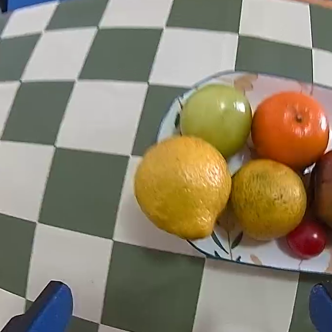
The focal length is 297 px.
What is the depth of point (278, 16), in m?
0.279
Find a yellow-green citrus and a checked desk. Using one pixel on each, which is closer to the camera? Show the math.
Yellow-green citrus: at (267, 199), depth ≈ 18.1 cm
Checked desk: at (91, 179), depth ≈ 25.8 cm
Depths: 18.1 < 25.8
Closer to the camera: yellow-green citrus
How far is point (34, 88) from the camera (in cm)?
28.4
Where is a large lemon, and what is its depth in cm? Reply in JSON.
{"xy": [182, 186], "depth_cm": 16.6}
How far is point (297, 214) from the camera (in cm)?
18.6
